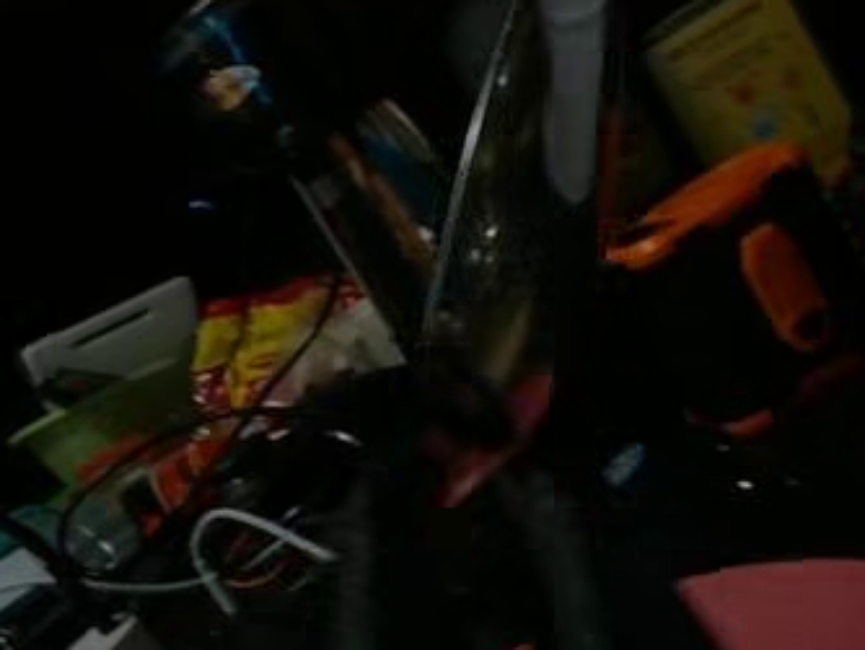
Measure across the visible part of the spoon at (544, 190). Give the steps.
Actual span ≈ 1.6 cm
Edge pixels: (458, 170), (594, 202)
Span in the image = √((594 - 458)² + (202 - 170)²) = 140 px
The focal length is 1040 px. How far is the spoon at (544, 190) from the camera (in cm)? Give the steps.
Depth = focal length × actual span / span in the image = 1040 × 1.6 / 140 = 11.9 cm
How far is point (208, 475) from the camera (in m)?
0.64
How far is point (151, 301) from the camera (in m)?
0.96
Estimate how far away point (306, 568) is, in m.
0.47
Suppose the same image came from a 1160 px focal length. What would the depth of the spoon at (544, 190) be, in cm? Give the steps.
Depth = focal length × actual span / span in the image = 1160 × 1.6 / 140 = 13.3 cm
